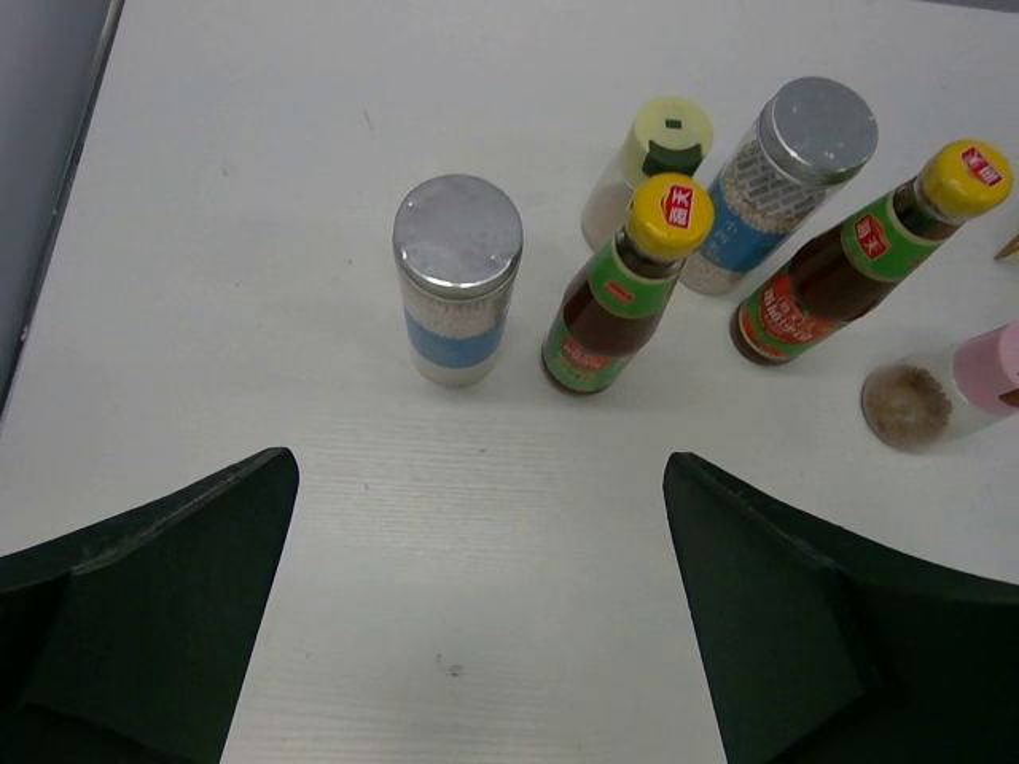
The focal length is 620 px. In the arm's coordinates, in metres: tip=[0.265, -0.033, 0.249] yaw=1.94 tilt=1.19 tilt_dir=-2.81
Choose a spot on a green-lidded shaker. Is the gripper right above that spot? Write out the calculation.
Green-lidded shaker: pixel (653, 159)
Where the gripper would land: (453, 538)
Offset right in the image ≈ 0.101 m
Offset up in the image ≈ 0.197 m
Image right, in the arm's axes = (cos(yaw), sin(yaw)) = (cos(1.94), sin(1.94)) = (-0.361, 0.933)
Image up, in the arm's axes = (-sin(yaw), cos(yaw)) = (-0.933, -0.361)
Move = offset right · image right + offset up · image up = 0.101 · (-0.361, 0.933) + 0.197 · (-0.933, -0.361) = (-0.220, 0.023) m
New position = tip + move = (0.265, -0.033) + (-0.220, 0.023) = (0.045, -0.010) m
Distance to move = √((-0.220)² + 0.023²) = 0.221 m
Lined up (within 0.02 m)? 0.221 ≥ 0.02, so no
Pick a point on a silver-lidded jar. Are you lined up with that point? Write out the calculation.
Silver-lidded jar: pixel (457, 279)
Where the gripper would land: (453, 538)
Offset right in the image ≈ -0.005 m
Offset up in the image ≈ 0.095 m
Image right, in the arm's axes = (cos(yaw), sin(yaw)) = (cos(1.94), sin(1.94)) = (-0.361, 0.933)
Image up, in the arm's axes = (-sin(yaw), cos(yaw)) = (-0.933, -0.361)
Move = offset right · image right + offset up · image up = -0.005 · (-0.361, 0.933) + 0.095 · (-0.933, -0.361) = (-0.087, -0.039) m
New position = tip + move = (0.265, -0.033) + (-0.087, -0.039) = (0.178, -0.072) m
Distance to move = √((-0.087)² + (-0.039)²) = 0.095 m
Lined up (within 0.02 m)? 0.095 ≥ 0.02, so no
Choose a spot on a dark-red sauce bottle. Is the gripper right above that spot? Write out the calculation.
Dark-red sauce bottle: pixel (624, 287)
Where the gripper would land: (453, 538)
Offset right in the image ≈ 0.067 m
Offset up in the image ≈ 0.095 m
Image right, in the arm's axes = (cos(yaw), sin(yaw)) = (cos(1.94), sin(1.94)) = (-0.361, 0.933)
Image up, in the arm's axes = (-sin(yaw), cos(yaw)) = (-0.933, -0.361)
Move = offset right · image right + offset up · image up = 0.067 · (-0.361, 0.933) + 0.095 · (-0.933, -0.361) = (-0.113, 0.028) m
New position = tip + move = (0.265, -0.033) + (-0.113, 0.028) = (0.152, -0.005) m
Distance to move = √((-0.113)² + 0.028²) = 0.116 m
Lined up (within 0.02 m)? 0.116 ≥ 0.02, so no
